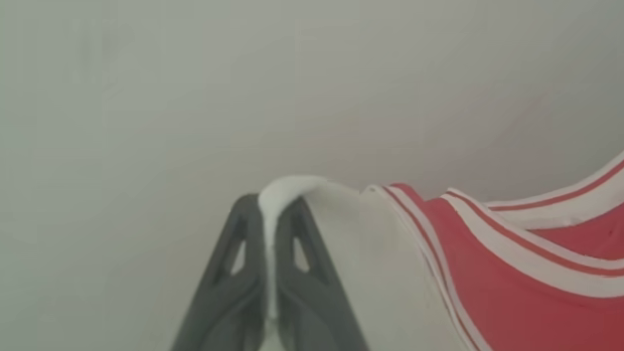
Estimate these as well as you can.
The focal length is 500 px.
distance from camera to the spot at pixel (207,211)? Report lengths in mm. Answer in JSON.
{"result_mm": 343}
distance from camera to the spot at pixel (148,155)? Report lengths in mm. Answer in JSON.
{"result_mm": 309}
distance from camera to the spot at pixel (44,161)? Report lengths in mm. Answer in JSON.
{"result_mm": 289}
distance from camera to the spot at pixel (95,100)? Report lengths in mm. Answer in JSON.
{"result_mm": 283}
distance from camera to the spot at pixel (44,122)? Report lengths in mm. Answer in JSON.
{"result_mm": 279}
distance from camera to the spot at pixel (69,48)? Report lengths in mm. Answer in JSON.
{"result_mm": 266}
